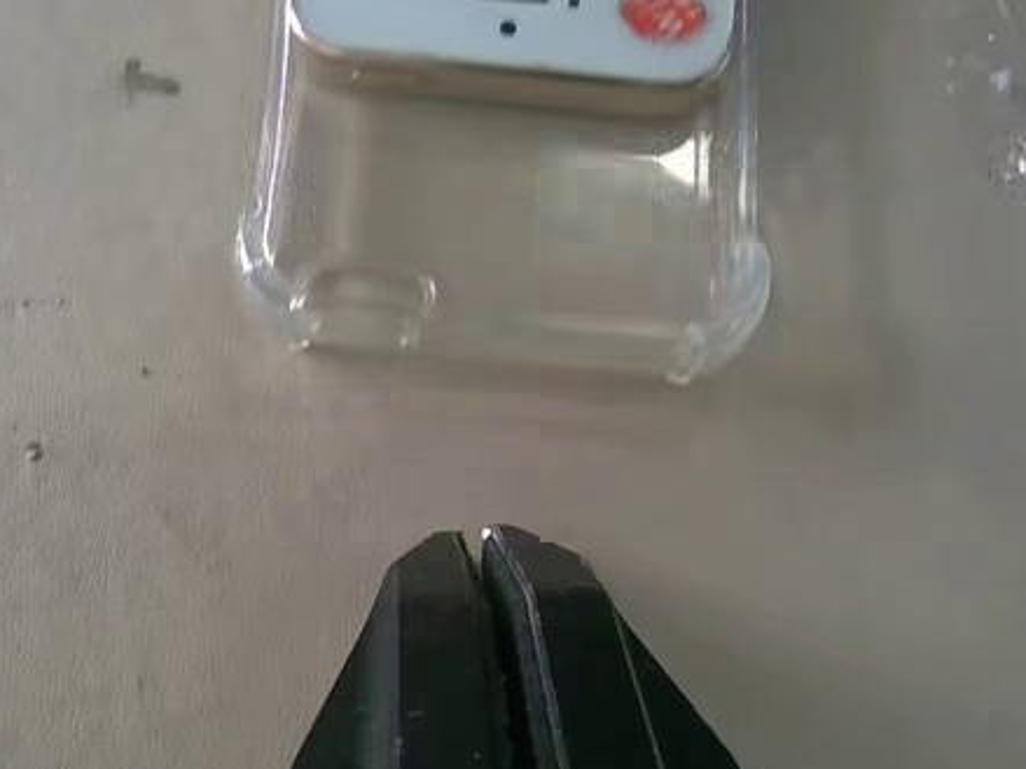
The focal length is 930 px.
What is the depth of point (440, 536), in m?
0.10
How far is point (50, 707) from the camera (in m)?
0.10
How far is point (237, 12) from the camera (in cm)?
12.1
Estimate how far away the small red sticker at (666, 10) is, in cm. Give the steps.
Physical size ≈ 1.0 cm
Edge pixels: (622, 10), (704, 10)
Size in the image = 704 - 622 = 82 px
Depth = focal length · physical size / size in the image = 930 · 1.0 / 82 = 11.3 cm
